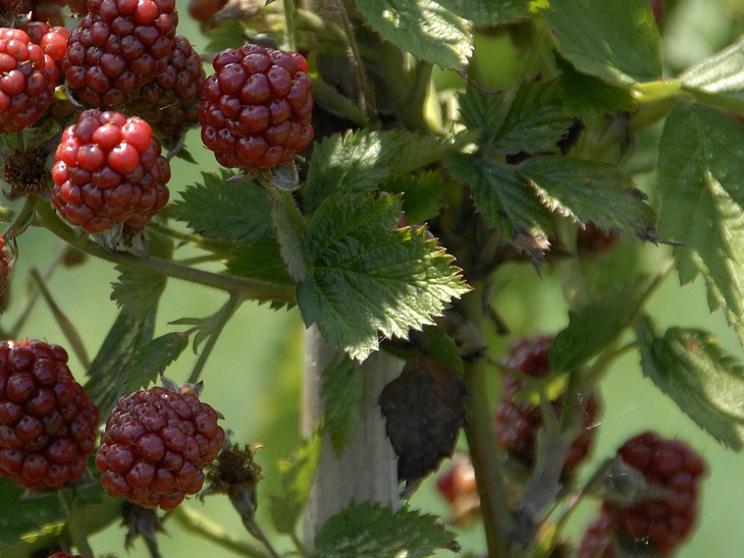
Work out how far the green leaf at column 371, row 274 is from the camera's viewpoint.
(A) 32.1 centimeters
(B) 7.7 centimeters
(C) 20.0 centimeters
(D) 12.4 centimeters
A
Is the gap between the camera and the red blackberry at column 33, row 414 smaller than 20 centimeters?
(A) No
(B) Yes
A
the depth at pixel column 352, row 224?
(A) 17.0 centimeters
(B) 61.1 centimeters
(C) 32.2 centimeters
C
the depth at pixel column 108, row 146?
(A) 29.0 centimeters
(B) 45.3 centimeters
A
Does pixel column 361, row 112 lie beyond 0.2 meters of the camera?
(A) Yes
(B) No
A
